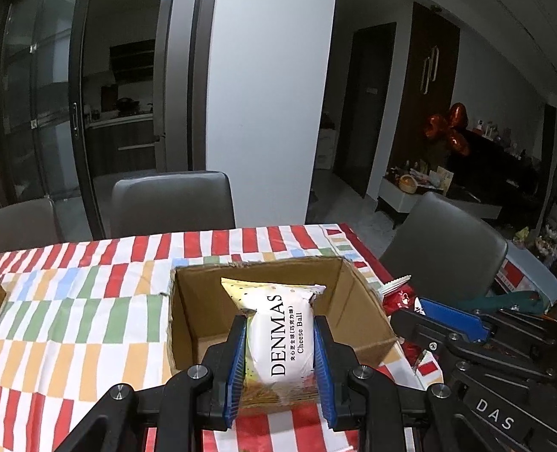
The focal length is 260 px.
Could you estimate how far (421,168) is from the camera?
2387 millimetres

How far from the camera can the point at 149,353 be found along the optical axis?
340mm

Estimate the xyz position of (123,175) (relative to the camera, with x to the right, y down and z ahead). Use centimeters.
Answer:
(-199.6, -70.8, 293.9)

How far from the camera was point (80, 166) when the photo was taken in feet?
3.908

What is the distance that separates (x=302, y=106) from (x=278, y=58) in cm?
29.3

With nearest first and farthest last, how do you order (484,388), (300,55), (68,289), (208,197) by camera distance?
1. (484,388)
2. (68,289)
3. (208,197)
4. (300,55)

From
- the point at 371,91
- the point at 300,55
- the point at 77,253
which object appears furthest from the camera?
the point at 371,91

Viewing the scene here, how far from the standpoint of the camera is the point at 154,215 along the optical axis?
2.318 ft

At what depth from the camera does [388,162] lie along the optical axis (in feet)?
7.969

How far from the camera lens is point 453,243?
68.8 cm

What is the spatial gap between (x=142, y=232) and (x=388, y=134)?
245.4 cm

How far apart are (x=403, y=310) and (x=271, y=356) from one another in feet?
0.304

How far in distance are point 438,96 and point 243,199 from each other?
2228 mm

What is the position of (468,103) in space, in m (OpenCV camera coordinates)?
(2.099, -1.463, 2.149)

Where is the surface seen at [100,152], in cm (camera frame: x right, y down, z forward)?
(-227.8, -102.6, 274.9)

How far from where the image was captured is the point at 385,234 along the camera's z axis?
7.452ft

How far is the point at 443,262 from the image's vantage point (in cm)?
70.5

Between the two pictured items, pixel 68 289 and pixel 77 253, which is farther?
pixel 77 253

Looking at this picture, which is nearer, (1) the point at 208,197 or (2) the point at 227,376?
(2) the point at 227,376

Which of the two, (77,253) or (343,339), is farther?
(77,253)

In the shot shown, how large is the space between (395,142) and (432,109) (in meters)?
0.569

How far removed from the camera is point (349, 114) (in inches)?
126.51

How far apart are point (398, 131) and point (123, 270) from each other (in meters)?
2.525
